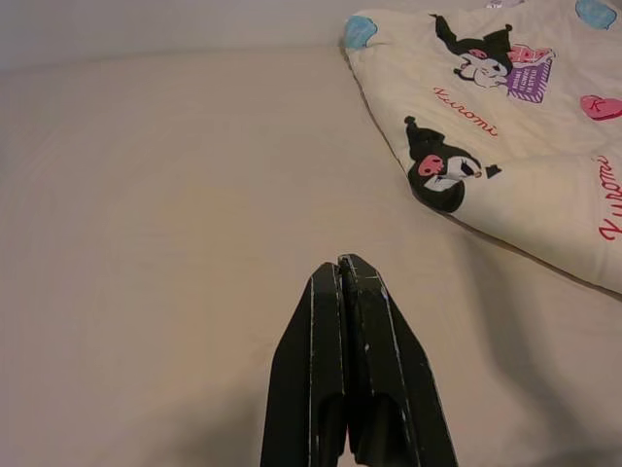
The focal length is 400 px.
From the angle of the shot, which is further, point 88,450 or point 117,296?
point 117,296

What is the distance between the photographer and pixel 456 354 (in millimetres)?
454

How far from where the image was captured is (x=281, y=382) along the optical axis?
0.070 m

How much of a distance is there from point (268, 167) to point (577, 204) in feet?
1.442

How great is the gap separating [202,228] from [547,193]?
1.531 feet

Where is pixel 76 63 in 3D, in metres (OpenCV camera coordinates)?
(-0.507, -0.365, 0.864)

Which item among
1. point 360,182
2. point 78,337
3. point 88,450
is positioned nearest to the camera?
point 88,450

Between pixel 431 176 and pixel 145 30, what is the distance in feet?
2.228

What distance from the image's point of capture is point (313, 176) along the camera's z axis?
2.074ft

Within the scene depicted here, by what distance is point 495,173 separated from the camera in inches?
21.47

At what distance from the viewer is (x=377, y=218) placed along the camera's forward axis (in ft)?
1.902

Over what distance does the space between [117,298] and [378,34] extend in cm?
71.0

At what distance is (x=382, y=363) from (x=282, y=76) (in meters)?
0.842

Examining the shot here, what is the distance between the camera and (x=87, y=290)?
19.60 inches

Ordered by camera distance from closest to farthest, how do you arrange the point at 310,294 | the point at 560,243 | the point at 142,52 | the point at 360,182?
the point at 310,294 < the point at 560,243 < the point at 360,182 < the point at 142,52

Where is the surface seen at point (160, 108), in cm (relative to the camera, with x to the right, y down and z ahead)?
(-28.9, -23.8, 76.6)

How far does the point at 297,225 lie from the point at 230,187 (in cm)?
13.0

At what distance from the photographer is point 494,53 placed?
33.19 inches

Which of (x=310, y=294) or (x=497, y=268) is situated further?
(x=497, y=268)

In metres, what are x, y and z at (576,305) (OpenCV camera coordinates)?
(0.339, 0.093, 0.515)

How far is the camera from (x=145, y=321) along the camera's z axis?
46.6cm

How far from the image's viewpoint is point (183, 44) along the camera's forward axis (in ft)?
2.874
